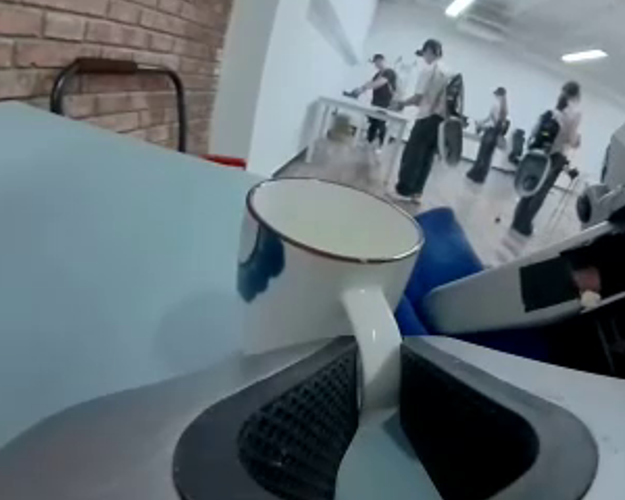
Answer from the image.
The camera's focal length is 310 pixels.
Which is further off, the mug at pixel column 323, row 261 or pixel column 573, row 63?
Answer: pixel column 573, row 63
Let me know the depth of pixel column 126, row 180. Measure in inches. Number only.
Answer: 13.1
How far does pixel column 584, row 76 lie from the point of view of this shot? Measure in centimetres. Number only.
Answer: 356.4
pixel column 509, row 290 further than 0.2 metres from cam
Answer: no
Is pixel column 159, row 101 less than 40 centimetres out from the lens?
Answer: no
